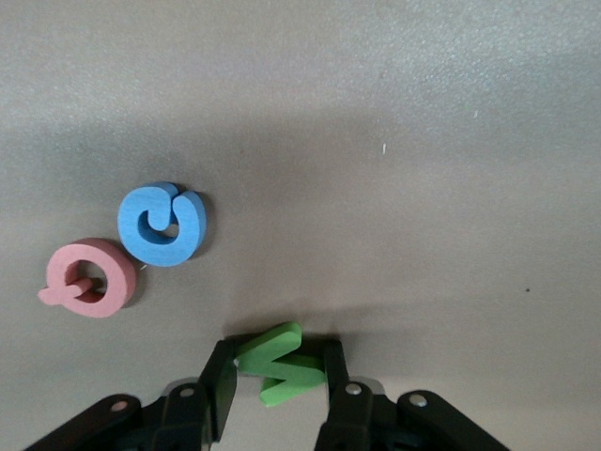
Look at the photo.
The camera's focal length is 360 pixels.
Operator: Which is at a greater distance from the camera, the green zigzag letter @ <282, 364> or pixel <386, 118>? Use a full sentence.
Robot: As for the green zigzag letter @ <282, 364> and pixel <386, 118>, the farther away is the green zigzag letter @ <282, 364>.
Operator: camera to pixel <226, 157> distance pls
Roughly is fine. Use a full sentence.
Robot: In this image, the depth of pixel <226, 157> is roughly 133 millimeters.
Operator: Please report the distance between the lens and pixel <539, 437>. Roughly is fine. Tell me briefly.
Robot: From the lens, pixel <539, 437> is about 164 millimeters away.
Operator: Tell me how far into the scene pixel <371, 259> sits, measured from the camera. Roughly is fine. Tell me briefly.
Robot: In camera coordinates, pixel <371, 259> has a depth of 142 millimeters.
